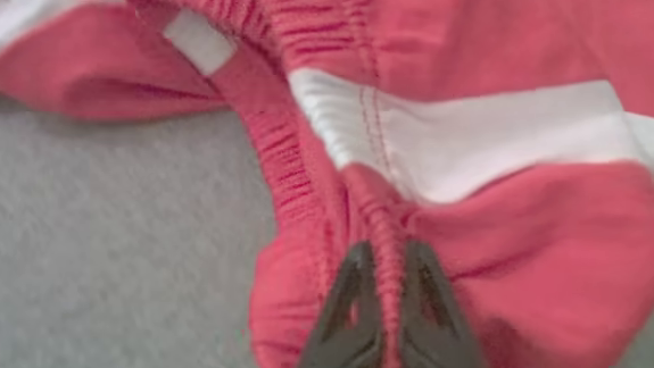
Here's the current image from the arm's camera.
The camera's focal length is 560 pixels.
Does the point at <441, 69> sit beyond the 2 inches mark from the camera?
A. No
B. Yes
B.
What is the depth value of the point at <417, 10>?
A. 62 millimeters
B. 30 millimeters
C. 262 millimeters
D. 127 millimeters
D.
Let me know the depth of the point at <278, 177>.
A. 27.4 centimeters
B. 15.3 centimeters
B.
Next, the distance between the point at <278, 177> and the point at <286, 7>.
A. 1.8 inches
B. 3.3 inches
A.
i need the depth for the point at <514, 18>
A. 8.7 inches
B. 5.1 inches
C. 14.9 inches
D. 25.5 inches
B.
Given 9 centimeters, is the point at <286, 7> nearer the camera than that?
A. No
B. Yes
A.
